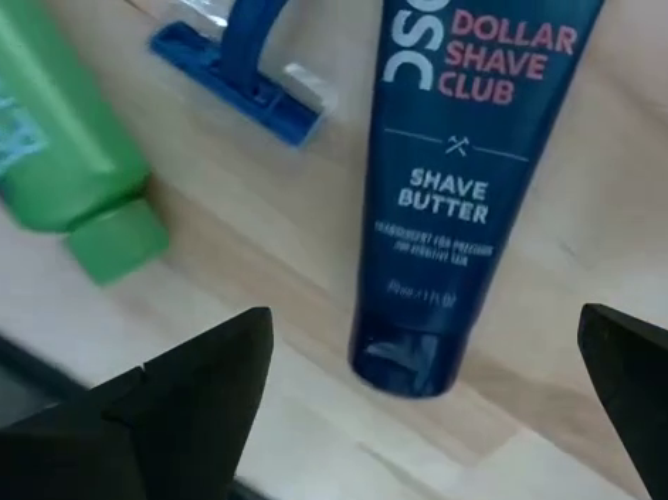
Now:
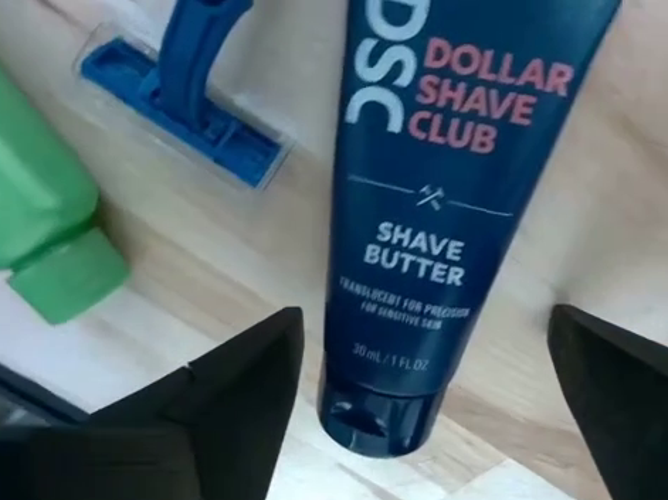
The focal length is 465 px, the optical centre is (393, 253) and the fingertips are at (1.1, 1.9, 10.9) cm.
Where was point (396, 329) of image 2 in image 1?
[427, 265]
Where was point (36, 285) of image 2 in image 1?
[87, 245]
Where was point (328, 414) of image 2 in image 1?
[362, 357]
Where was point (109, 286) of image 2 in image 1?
[149, 254]
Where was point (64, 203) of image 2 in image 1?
[117, 169]
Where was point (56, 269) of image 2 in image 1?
[102, 234]
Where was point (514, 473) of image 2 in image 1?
[531, 445]
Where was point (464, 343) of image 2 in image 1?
[487, 284]
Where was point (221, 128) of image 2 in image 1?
[271, 93]
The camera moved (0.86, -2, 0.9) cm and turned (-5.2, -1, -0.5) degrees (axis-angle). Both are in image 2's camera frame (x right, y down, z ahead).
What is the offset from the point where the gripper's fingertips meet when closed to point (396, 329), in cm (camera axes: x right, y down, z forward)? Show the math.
In image 1: (427, 265)
Lens distortion: small
With the camera's turn undone = (427, 265) rotated by (5.2, 1, 0.5) degrees = (435, 223)
Parallax in y = 223 - 329 = -106 px
Pixels from centre = 223 - 253 = -30 px
Depth = (focal length * move down - pixels from centre * move ahead) / parallax = (465 * (-2) - (-30) * 0.9) / (-106) = (-930 - (-27)) / (-106) = -903 / (-106) = 8.5 cm
Right of the camera = (x - centre x) * depth / focal length = (396 - 393) * 8.5 / 465 = 0.1 cm
Down from the camera = (y - centre y) * depth / focal length = (329 - 253) * 8.5 / 465 = 1.4 cm
From the fingertips = (right, down, depth) - fingertips = (0.1, 1.4, 8.5) - (1.1, 1.9, 10.9) = (-1.0, -0.5, -2.4) cm
Between the fingers? maybe
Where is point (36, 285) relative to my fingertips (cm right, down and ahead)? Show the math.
In image 1: (87, 245)
Lens distortion: small
With the camera's turn undone = (87, 245) rotated by (5.2, 1, 0.5) degrees = (97, 200)
Parallax in y = 200 - 285 = -85 px
Pixels from centre = 200 - 253 = -53 px
Depth = (focal length * move down - pixels from centre * move ahead) / parallax = (465 * (-2) - (-53) * 0.9) / (-85) = (-930 - (-47.7)) / (-85) = -882.3 / (-85) = 10.4 cm
Right of the camera = (x - centre x) * depth / focal length = (36 - 393) * 10.4 / 465 = -8.0 cm
Down from the camera = (y - centre y) * depth / focal length = (285 - 253) * 10.4 / 465 = 0.7 cm
From the fingertips = (right, down, depth) - fingertips = (-8.0, 0.7, 10.4) - (1.1, 1.9, 10.9) = (-9.1, -1.2, -0.5) cm
Between the fingers? no
